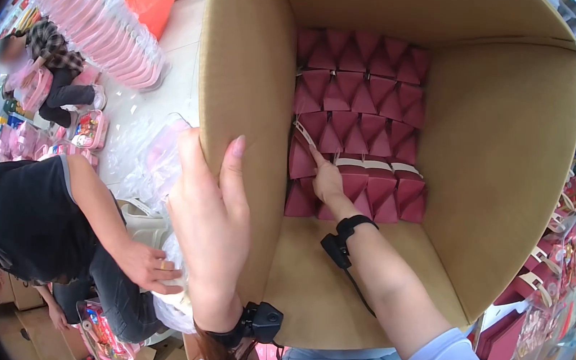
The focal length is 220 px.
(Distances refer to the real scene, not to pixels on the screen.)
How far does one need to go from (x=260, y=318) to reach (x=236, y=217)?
0.12m

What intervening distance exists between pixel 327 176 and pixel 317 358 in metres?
0.41

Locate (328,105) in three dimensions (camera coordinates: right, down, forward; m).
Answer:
(0.117, -0.217, 0.613)

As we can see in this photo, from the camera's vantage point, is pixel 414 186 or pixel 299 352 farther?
pixel 414 186

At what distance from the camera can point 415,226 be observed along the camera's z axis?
1.808 ft

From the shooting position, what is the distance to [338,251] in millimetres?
370

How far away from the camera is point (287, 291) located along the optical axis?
380 mm

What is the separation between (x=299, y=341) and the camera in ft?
0.96

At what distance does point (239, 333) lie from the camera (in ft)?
0.66

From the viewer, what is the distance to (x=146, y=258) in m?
0.32

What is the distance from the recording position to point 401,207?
0.55m

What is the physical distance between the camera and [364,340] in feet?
0.95

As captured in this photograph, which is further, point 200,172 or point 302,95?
point 302,95

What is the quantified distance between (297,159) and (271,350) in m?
0.66

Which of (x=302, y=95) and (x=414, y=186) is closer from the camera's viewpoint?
(x=414, y=186)

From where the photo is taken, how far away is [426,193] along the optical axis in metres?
0.54

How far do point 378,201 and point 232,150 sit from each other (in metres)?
0.49

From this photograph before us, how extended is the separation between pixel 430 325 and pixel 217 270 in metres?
0.24

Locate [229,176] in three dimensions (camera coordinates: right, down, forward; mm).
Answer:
(-46, -3, 171)

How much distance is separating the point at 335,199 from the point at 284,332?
258 mm

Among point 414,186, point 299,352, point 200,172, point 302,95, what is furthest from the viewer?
point 302,95

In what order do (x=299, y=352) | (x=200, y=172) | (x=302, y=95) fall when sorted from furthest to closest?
(x=302, y=95), (x=299, y=352), (x=200, y=172)

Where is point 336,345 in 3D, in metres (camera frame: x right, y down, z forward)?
(0.077, 0.275, 0.284)
